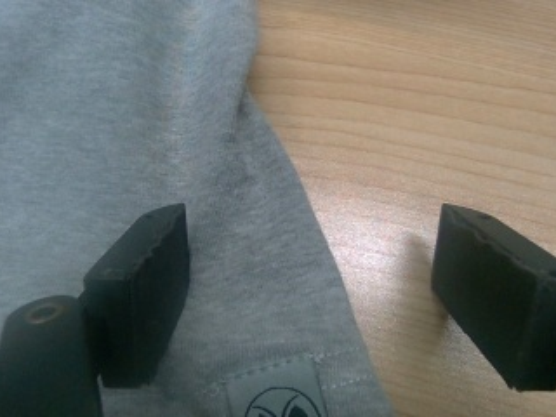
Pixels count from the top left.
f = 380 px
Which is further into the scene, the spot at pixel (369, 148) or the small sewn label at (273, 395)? the spot at pixel (369, 148)
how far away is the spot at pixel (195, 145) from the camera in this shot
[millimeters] 122 millimeters
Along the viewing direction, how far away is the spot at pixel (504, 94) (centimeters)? 13.0 centimeters
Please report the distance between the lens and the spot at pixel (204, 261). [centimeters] 9.5 centimeters
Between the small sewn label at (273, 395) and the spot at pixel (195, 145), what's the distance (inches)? 3.1 inches
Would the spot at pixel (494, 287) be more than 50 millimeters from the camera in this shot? yes
